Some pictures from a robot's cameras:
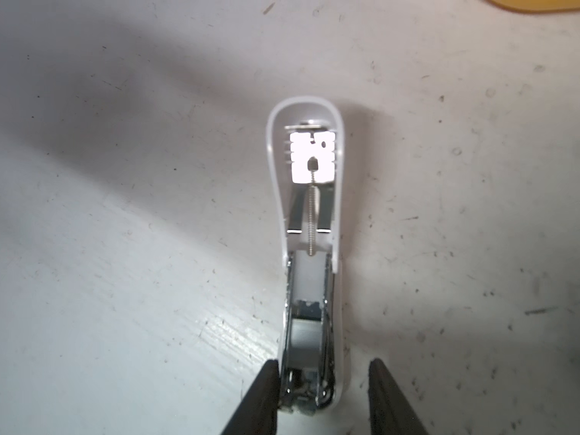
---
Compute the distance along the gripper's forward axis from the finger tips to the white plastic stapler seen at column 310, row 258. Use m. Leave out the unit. 0.023
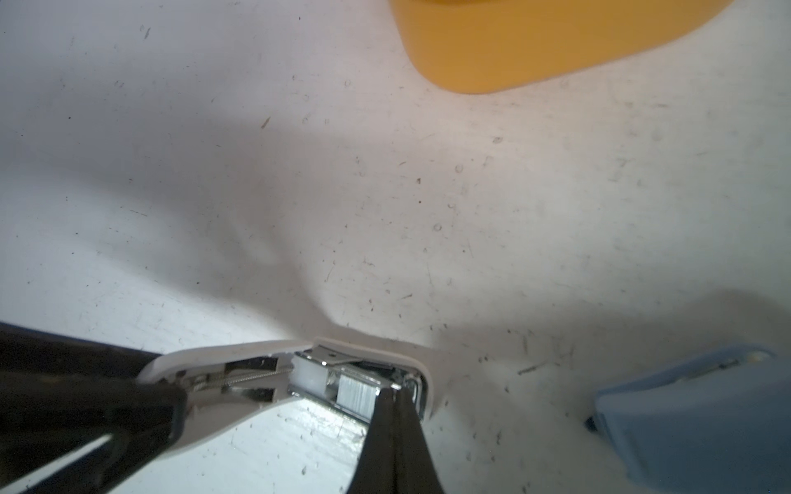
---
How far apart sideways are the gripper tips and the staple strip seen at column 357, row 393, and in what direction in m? 0.013 to the left
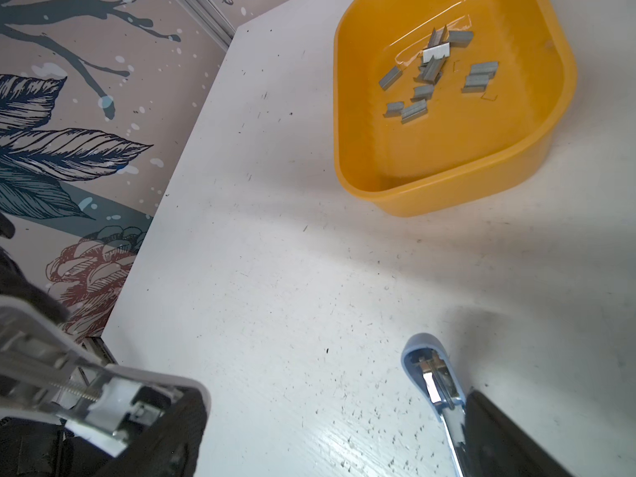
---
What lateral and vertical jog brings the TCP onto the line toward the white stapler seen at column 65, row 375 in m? 0.075 to the left; 0.021 up
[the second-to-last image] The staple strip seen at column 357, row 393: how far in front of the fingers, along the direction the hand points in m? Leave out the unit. 0.012
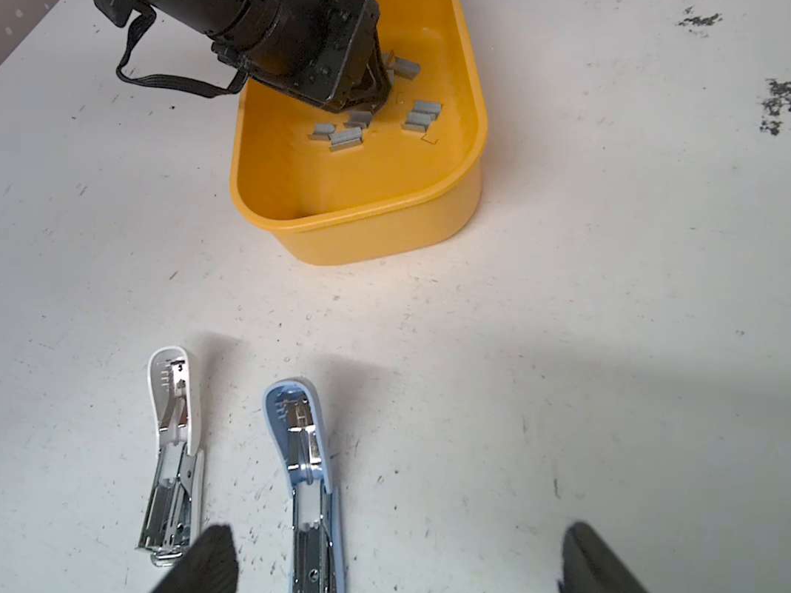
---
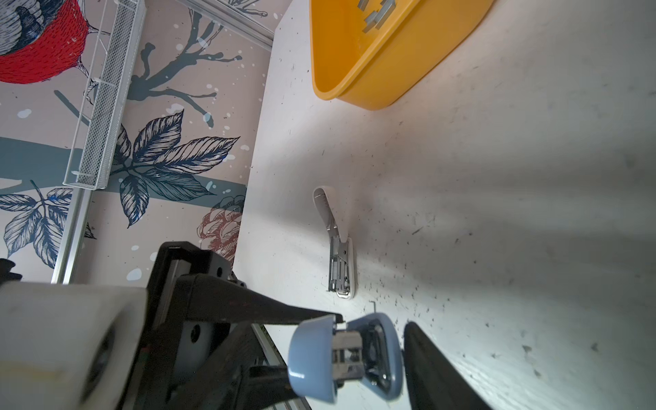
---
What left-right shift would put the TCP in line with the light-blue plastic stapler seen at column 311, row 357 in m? 0.005 to the left
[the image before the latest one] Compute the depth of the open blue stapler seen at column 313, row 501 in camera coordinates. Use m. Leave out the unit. 0.255
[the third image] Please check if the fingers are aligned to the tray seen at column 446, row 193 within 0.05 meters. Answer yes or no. No.
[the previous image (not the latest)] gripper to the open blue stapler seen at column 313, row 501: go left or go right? left
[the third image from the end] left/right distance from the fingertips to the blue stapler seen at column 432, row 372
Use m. 0.064 to the right
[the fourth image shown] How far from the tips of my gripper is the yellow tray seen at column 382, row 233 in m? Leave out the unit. 0.219
